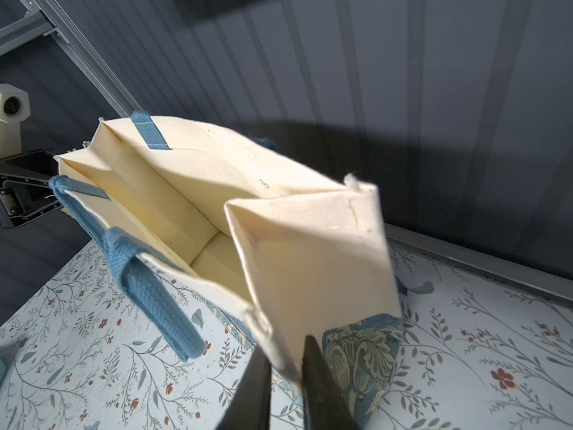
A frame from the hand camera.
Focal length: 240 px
The distance between the lens and the spot at [330, 339] is 25.9 centimeters.
The distance between the lens and the spot at [194, 411] is 29.2 centimeters.
Straight-line distance, the spot at [76, 331] to the spot at [194, 411]: 31.5 centimeters.
From the lens, the spot at [71, 274] is about 56.3 centimeters away.
The spot at [71, 274] and the spot at [452, 176] are 76.2 centimeters apart.
